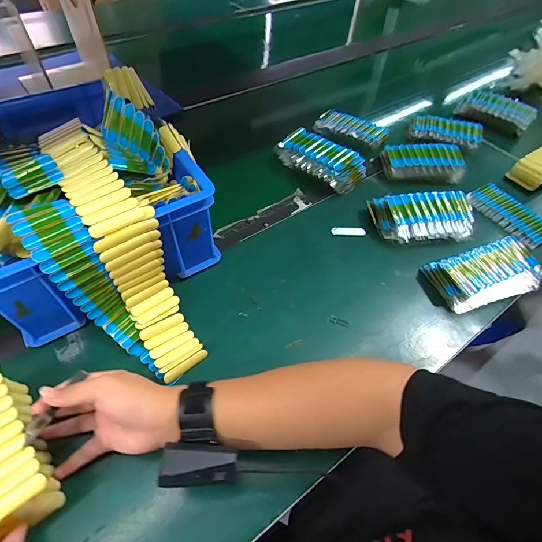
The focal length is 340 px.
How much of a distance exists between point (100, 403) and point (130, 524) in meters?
0.132

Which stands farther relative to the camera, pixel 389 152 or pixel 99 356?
pixel 389 152

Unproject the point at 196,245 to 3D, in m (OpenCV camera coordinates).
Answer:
(-0.111, -0.038, 0.503)

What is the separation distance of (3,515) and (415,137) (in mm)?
921

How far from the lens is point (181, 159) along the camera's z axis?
491 millimetres

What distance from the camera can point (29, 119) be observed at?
590 mm

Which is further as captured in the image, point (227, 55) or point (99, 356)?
point (227, 55)

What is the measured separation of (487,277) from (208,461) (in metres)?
0.489

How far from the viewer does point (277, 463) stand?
0.362 metres

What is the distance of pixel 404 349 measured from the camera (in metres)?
0.498

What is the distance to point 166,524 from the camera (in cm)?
35.5

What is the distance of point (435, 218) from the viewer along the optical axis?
2.005 ft

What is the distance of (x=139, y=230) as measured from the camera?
0.408m

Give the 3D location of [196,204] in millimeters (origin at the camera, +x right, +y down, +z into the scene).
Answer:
(-99, -88, 452)

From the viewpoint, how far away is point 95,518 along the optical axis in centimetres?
35.1

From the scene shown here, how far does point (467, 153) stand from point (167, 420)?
0.883 metres

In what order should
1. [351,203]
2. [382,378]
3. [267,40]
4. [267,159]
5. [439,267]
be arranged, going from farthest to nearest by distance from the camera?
1. [267,40]
2. [267,159]
3. [351,203]
4. [439,267]
5. [382,378]

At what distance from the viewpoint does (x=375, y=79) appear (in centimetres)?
197.6

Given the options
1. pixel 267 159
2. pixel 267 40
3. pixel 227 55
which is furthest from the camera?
pixel 227 55

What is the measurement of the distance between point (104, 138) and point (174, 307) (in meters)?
0.250

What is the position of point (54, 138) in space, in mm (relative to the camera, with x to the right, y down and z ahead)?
(-301, -184, 470)

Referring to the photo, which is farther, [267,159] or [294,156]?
[267,159]

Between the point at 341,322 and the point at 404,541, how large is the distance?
0.273 m
